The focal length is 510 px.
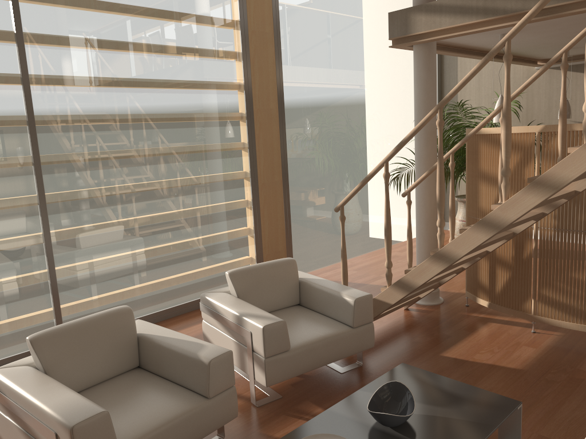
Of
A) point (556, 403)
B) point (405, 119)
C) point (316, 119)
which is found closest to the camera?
point (556, 403)

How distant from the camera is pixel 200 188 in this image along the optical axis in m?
4.99

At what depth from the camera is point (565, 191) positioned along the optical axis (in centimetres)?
349

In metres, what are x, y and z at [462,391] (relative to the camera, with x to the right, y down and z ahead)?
(0.89, 0.90, 2.66)

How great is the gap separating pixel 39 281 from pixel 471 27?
4.00 metres

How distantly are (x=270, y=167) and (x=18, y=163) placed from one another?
8.38 feet

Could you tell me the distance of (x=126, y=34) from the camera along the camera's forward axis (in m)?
4.34

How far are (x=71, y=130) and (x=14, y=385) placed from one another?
2305 millimetres

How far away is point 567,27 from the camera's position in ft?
14.7

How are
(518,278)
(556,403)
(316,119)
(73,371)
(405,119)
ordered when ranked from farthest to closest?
(405,119), (316,119), (518,278), (556,403), (73,371)

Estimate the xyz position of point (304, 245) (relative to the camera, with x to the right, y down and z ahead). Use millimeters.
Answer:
(142, 314, 6123)

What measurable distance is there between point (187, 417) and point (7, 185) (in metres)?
2.44

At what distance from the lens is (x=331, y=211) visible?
642cm

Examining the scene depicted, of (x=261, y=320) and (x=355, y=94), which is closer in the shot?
(x=261, y=320)

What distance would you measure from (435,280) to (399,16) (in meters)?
2.33

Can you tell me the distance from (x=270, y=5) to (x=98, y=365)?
416cm

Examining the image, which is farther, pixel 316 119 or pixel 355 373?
pixel 316 119

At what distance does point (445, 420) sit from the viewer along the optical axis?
2.40 m

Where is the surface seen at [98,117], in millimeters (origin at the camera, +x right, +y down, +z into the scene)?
(-1619, -851, 4230)

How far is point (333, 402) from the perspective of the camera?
3.20 metres

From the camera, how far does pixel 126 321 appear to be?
9.59ft

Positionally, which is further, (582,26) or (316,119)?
(316,119)

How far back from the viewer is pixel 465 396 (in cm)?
261
